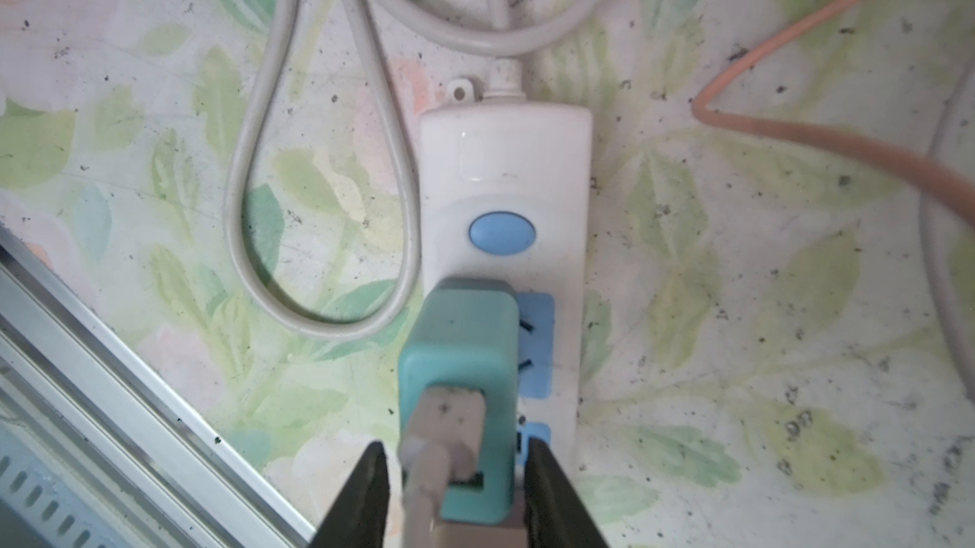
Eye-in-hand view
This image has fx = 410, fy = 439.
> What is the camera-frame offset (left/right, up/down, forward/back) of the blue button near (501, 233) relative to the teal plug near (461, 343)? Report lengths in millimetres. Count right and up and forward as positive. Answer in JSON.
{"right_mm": 13, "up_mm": 21, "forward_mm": 35}
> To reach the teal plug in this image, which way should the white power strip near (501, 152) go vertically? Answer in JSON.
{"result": "down"}
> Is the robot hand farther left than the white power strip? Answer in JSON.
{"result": true}
